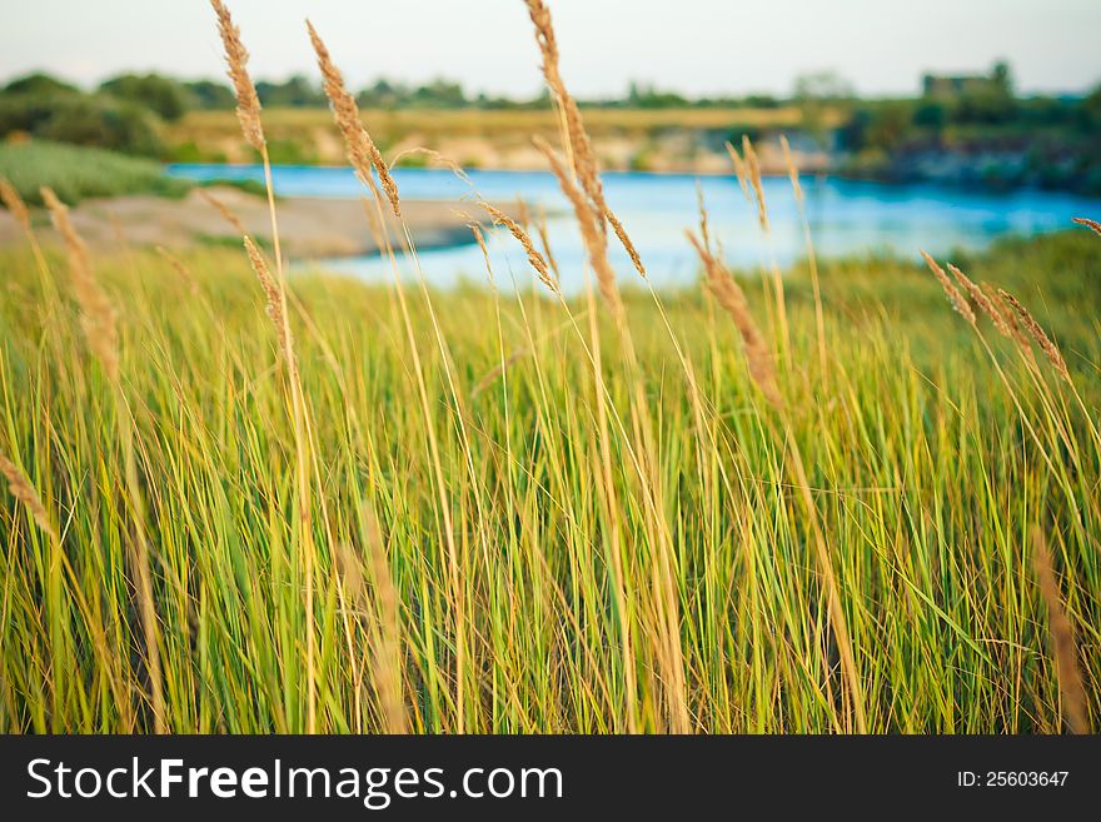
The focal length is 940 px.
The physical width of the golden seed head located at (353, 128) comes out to 1.7 centimeters.
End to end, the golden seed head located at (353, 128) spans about 18.2 centimeters.
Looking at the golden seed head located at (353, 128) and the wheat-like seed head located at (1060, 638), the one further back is the golden seed head.
